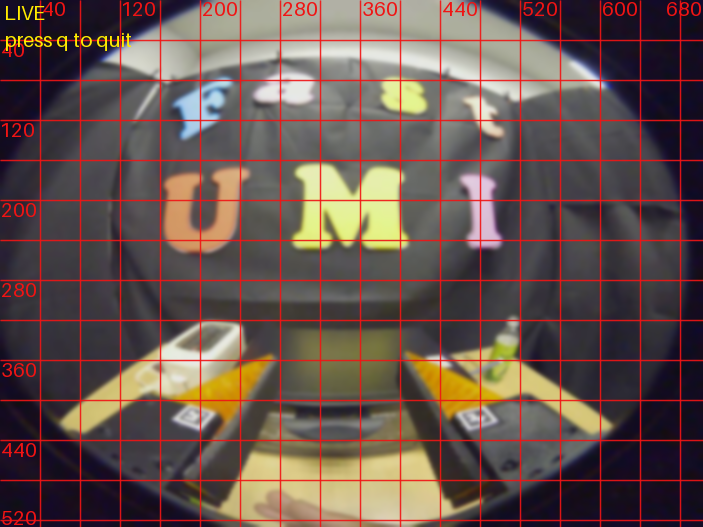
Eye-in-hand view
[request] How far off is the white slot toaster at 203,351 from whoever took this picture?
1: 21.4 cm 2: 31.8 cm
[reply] 2: 31.8 cm
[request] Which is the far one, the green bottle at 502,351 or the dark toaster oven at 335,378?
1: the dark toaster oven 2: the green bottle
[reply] 2: the green bottle
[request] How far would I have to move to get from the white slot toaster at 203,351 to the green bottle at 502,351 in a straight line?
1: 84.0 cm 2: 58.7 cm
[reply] 2: 58.7 cm
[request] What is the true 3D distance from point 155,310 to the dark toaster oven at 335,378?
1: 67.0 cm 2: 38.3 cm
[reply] 1: 67.0 cm
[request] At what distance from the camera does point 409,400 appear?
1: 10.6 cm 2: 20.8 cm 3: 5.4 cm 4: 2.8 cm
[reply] 1: 10.6 cm
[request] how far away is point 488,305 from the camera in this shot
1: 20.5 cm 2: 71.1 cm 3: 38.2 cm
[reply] 2: 71.1 cm
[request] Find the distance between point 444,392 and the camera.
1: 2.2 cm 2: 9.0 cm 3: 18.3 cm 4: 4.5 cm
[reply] 2: 9.0 cm
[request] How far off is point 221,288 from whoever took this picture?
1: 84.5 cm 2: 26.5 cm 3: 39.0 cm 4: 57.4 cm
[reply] 4: 57.4 cm
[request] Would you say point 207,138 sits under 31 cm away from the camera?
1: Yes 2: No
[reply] 2: No
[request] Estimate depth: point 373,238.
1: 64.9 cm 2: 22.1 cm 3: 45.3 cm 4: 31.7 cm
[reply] 1: 64.9 cm
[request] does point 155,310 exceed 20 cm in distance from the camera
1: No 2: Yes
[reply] 2: Yes
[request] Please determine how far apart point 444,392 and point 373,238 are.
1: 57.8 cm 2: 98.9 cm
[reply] 1: 57.8 cm
